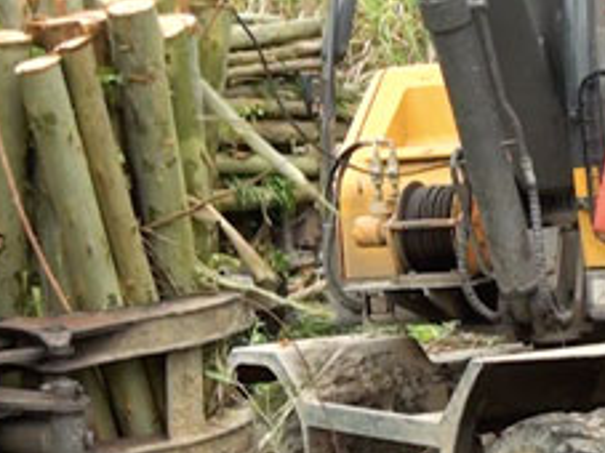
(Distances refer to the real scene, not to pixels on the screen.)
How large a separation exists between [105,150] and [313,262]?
774cm

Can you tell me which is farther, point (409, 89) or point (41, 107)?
point (409, 89)

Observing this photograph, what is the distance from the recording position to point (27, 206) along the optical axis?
5.70 metres

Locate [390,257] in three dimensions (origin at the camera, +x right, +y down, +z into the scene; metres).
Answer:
(0.33, 0.11, 8.61)

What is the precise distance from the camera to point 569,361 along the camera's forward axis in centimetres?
765

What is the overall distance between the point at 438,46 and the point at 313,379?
175cm

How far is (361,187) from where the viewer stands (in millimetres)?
8805

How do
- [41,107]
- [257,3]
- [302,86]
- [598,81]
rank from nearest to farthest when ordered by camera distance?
[41,107] < [598,81] < [302,86] < [257,3]

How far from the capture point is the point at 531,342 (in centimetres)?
799

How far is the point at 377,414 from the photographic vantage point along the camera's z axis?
27.3 feet

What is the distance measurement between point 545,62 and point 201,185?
81.6 inches

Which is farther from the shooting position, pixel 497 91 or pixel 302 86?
pixel 302 86

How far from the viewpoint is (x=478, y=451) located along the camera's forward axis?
8.19 m

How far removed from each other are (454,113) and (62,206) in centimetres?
238

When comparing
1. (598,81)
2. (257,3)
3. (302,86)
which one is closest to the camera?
(598,81)

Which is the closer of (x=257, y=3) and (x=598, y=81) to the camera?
(x=598, y=81)

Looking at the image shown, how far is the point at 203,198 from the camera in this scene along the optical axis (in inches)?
234

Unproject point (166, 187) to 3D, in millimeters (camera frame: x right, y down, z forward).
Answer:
(-342, -97, 5787)

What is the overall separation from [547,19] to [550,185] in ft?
1.83

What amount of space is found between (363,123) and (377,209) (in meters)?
0.37

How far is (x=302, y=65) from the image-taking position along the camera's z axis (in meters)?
13.7

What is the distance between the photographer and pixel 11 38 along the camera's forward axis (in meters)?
5.60

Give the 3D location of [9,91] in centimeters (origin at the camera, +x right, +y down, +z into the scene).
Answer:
(-71, -33, 558)
